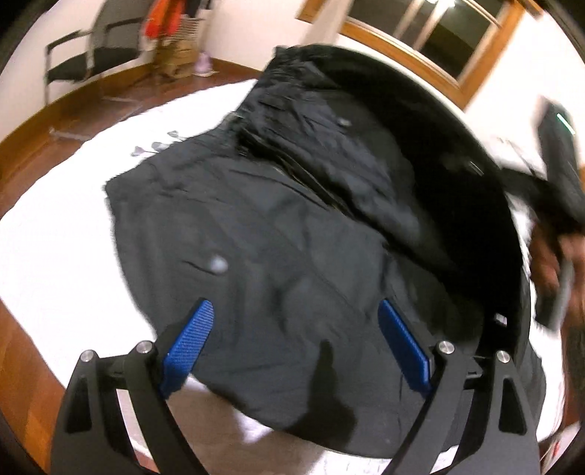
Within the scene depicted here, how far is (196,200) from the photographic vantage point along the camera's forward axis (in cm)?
16.8

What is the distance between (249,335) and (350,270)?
107 mm

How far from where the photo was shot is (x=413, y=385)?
0.198ft

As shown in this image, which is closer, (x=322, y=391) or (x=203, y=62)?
(x=322, y=391)

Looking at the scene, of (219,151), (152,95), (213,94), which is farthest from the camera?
(152,95)

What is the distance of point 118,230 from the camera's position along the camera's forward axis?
136 millimetres

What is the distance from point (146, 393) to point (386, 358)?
173mm

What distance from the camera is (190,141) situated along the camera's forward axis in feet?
0.683

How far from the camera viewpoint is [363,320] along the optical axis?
0.559 ft

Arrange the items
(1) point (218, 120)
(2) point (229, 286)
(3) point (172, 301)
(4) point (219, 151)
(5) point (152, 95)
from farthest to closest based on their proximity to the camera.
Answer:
1. (5) point (152, 95)
2. (1) point (218, 120)
3. (4) point (219, 151)
4. (2) point (229, 286)
5. (3) point (172, 301)

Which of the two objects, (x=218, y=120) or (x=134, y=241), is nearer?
(x=134, y=241)

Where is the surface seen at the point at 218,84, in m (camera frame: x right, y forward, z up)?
(-0.666, 1.642, 1.381)

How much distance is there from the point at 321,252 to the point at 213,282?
9.5 cm

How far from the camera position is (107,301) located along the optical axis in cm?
11.5

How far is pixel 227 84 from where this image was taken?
5.536 ft

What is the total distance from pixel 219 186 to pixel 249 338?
12.7 centimetres

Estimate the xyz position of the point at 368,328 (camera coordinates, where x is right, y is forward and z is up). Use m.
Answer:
(0.061, 0.167, -0.074)

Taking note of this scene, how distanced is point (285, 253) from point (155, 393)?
14.0 centimetres

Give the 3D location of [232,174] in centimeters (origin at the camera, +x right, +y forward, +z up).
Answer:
(-5.6, 20.2, 5.8)

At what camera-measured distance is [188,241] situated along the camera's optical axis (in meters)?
0.145

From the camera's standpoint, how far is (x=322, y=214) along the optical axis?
0.218m

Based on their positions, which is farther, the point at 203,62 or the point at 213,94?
the point at 203,62

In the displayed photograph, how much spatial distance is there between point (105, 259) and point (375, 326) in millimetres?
221
